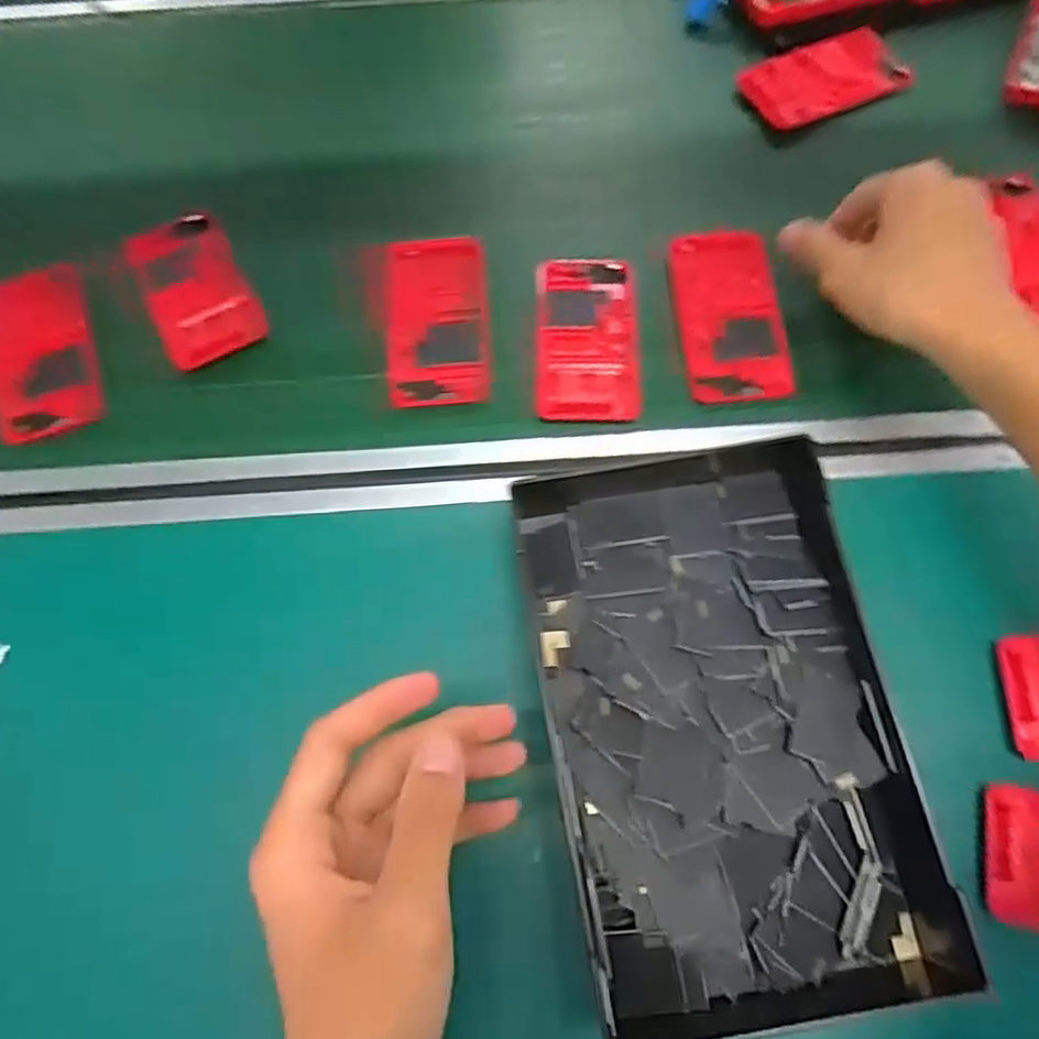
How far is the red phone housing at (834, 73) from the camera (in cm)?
54.1
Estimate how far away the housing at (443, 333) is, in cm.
46.8
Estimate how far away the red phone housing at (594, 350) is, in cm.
46.0
